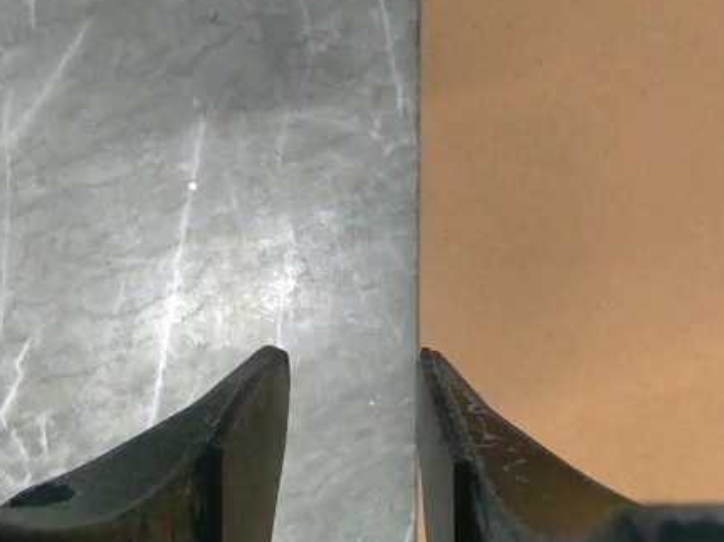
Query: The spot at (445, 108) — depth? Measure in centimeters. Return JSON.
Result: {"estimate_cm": 22.5}
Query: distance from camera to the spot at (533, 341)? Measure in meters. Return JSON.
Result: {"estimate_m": 0.262}
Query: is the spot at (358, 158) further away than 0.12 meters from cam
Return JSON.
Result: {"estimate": true}
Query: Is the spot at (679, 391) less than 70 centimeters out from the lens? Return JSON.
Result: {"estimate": true}
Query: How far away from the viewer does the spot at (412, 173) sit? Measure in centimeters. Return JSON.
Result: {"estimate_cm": 23.3}
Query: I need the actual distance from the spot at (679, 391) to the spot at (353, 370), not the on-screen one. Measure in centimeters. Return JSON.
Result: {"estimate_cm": 13.1}
